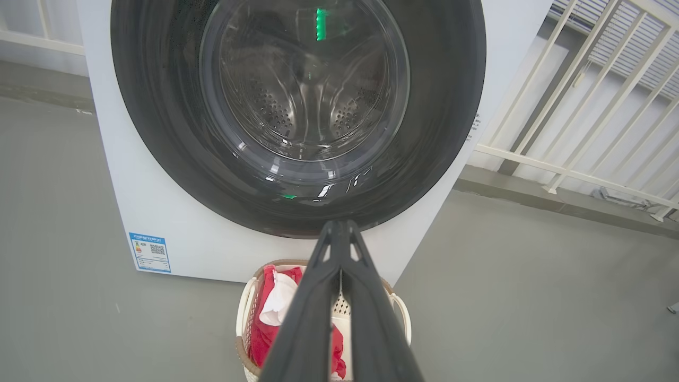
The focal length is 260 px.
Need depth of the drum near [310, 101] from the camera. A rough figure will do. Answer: 431 millimetres
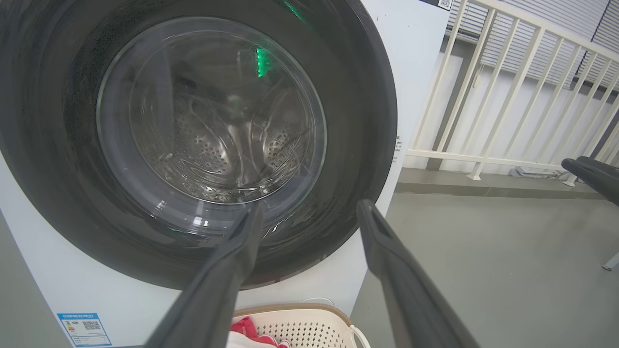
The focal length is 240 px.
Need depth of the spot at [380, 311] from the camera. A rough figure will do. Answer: 685 millimetres
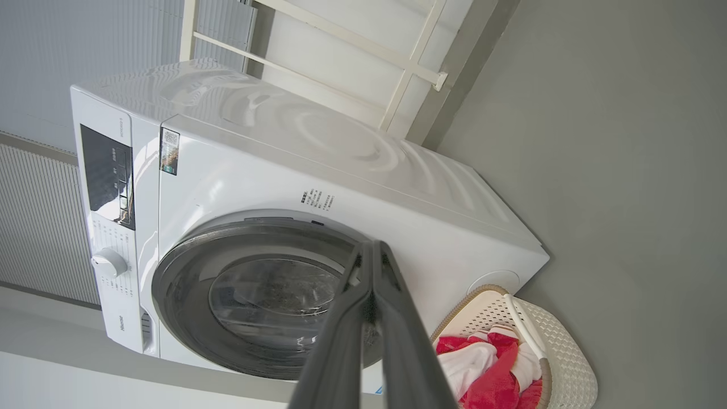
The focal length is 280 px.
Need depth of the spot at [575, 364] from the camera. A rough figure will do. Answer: 389 millimetres
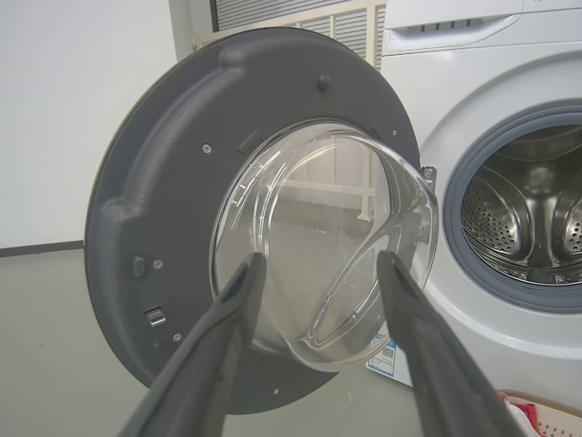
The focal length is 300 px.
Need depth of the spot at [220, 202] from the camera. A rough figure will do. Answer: 264 millimetres
